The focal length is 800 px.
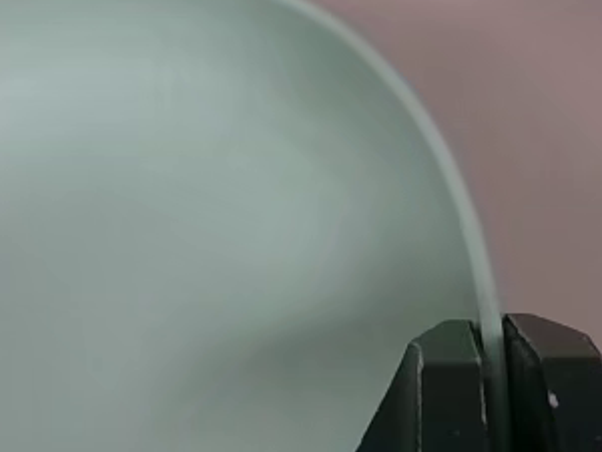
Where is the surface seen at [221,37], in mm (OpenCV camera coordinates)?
(-13, -33, 141)

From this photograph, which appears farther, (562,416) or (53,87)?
(53,87)

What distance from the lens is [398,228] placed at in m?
0.120

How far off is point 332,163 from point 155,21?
0.146 feet

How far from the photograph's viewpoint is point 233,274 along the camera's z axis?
0.135m

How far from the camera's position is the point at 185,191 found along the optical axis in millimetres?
144

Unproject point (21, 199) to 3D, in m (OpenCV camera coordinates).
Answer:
(-0.053, -0.005, 0.159)

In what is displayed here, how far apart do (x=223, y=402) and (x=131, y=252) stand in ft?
0.112

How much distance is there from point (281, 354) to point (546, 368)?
57mm

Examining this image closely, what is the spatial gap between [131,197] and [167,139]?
12 millimetres

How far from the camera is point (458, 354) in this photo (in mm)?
81

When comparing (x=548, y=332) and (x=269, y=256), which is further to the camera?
(x=269, y=256)

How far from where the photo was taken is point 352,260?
12.4 cm

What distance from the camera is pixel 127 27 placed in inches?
5.92

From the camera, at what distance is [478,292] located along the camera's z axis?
99mm

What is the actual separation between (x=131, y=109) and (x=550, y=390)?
4.05 inches

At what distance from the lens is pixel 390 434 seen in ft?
0.243

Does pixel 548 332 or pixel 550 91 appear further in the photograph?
pixel 550 91

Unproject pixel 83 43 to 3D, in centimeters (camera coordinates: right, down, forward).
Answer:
(-4.1, -3.4, 15.6)

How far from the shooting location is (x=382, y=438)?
7.4 centimetres
